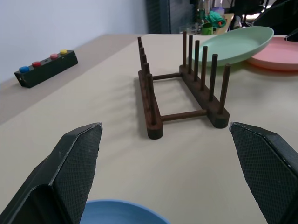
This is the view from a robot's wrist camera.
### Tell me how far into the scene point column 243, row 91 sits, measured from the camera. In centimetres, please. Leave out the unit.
35.3

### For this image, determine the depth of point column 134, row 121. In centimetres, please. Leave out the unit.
31.7

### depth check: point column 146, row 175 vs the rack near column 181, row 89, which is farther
rack near column 181, row 89

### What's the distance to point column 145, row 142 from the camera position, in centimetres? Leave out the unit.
27.2

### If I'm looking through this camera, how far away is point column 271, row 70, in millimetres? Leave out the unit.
403

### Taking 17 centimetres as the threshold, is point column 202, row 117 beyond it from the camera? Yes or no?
yes

